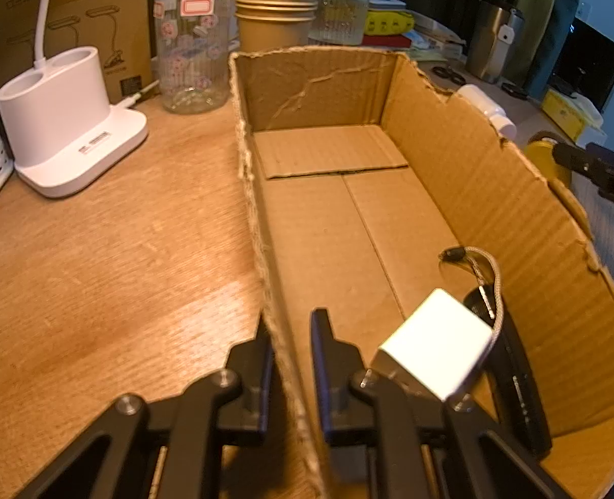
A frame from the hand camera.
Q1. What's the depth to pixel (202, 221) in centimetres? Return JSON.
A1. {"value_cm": 16}

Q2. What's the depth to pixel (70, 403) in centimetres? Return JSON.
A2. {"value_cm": 9}

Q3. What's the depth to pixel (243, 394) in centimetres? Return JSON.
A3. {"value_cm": 8}

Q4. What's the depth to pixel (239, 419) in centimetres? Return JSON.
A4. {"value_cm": 7}

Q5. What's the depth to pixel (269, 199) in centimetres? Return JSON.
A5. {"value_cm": 18}

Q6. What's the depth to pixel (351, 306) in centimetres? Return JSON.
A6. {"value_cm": 14}

